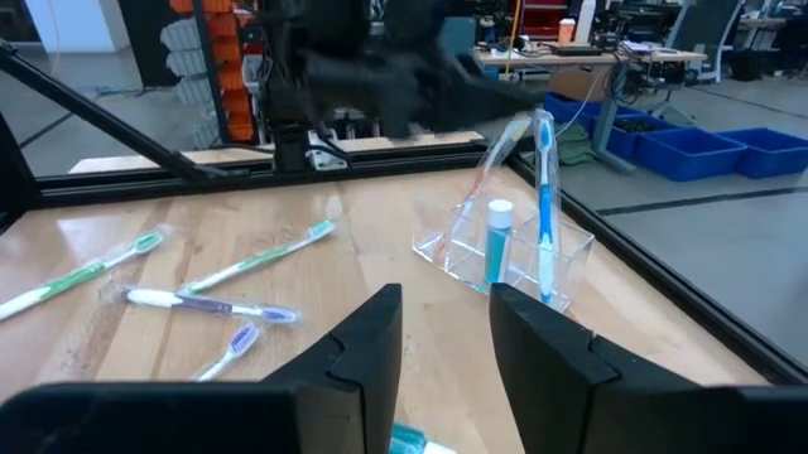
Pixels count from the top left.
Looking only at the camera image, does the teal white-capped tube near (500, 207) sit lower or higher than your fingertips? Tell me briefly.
In the camera image, the teal white-capped tube near (500, 207) appears higher than the fingertips.

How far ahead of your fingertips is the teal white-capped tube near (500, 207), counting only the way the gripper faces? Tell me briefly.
10.8 inches forward.

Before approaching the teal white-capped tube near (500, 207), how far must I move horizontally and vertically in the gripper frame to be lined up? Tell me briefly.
You'd move 3.1 inches to the right and 2.4 inches down.

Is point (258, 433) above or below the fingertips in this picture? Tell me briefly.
In the picture, point (258, 433) is below the fingertips.

